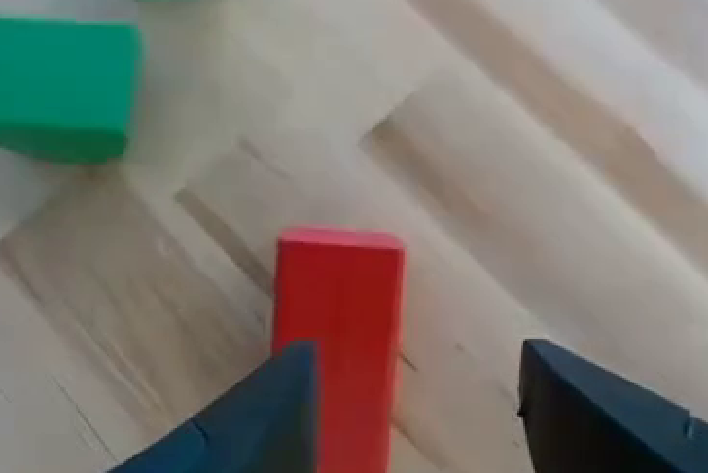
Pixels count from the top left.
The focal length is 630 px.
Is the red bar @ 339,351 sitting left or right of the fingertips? left
